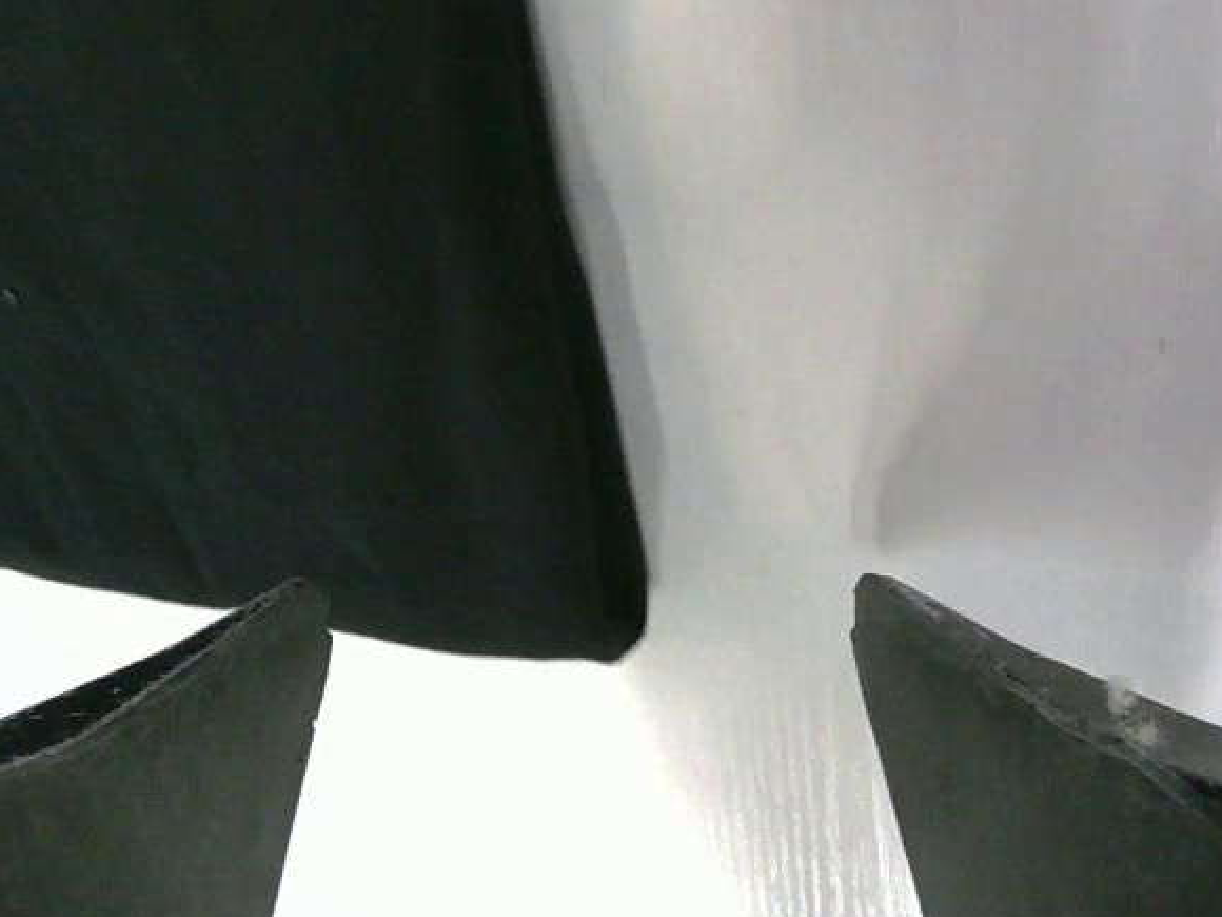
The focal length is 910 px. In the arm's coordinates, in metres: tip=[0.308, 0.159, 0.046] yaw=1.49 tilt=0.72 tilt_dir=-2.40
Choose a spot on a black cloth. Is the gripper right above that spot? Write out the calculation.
Black cloth: at (173, 213)
Where the gripper would land: (684, 521)
Error right in the picture ≈ -0.129 m
Error up in the picture ≈ 0.050 m
Picture right, in the arm's axes = (cos(yaw), sin(yaw)) = (cos(1.49), sin(1.49)) = (0.081, 0.997)
Picture up, in the arm's axes = (-sin(yaw), cos(yaw)) = (-0.997, 0.081)
Move = error right * picture right + error up * picture up = -0.129 * (0.081, 0.997) + 0.050 * (-0.997, 0.081) = (-0.060, -0.125) m
Target = tip + move = (0.308, 0.159) + (-0.060, -0.125) = (0.248, 0.034) m
Distance to move = sqrt((-0.060)^2 + (-0.125)^2) = 0.139 m
Lined up (within 0.02 m)? 0.139 >= 0.02, so no
